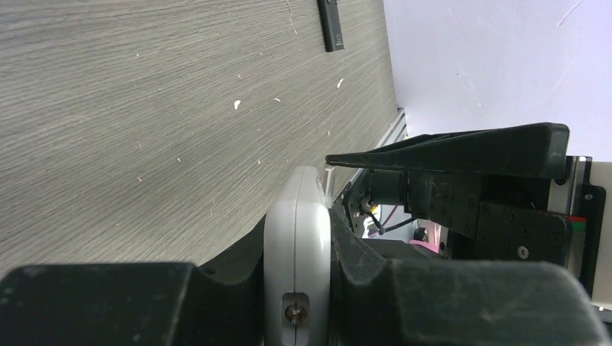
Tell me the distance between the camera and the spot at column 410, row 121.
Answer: 78.5 cm
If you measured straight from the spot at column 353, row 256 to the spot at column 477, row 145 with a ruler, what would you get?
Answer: 10.1 cm
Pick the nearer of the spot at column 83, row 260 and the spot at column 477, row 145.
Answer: the spot at column 477, row 145
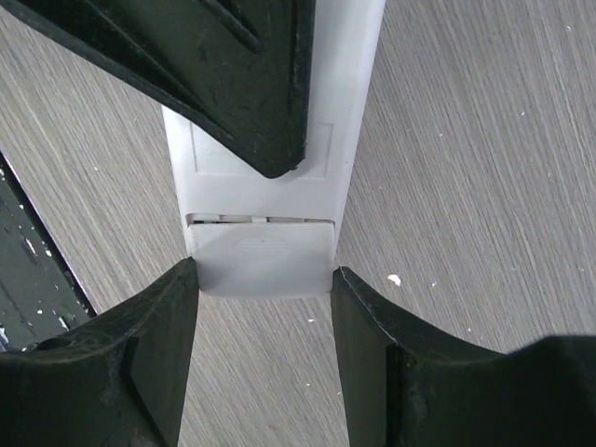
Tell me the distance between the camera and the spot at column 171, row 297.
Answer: 10.3 cm
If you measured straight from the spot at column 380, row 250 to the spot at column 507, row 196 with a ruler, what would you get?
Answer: 9.0 cm
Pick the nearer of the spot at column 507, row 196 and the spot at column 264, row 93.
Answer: the spot at column 264, row 93
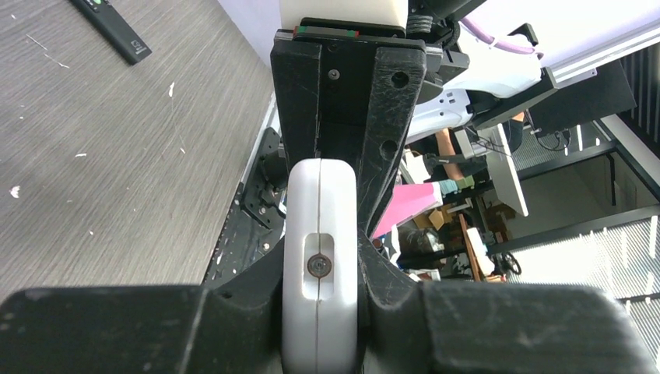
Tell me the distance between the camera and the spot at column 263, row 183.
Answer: 54.5 cm
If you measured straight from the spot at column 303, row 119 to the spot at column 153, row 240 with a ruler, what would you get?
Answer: 27.7 cm
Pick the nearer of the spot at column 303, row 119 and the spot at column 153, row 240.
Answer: the spot at column 303, row 119
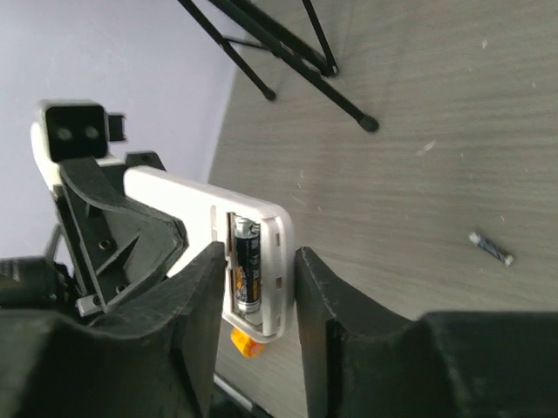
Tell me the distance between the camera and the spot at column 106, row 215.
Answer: 22.4 cm
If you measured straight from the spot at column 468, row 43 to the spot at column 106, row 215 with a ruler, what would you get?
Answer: 41.8 cm
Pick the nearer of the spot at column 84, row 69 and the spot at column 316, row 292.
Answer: the spot at column 316, row 292
